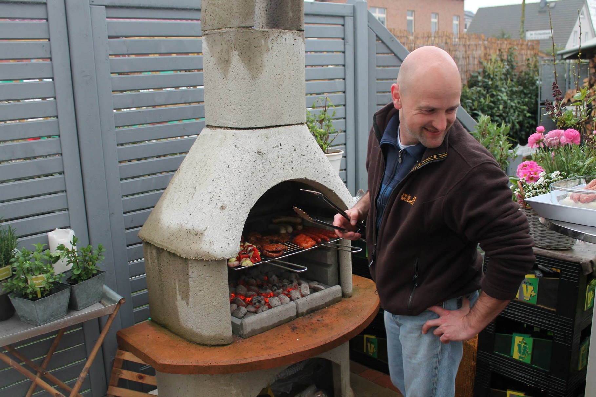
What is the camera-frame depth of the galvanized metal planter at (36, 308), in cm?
259.6
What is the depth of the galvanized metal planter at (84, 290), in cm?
279.7
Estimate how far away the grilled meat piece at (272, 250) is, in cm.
311.5
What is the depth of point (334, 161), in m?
4.105
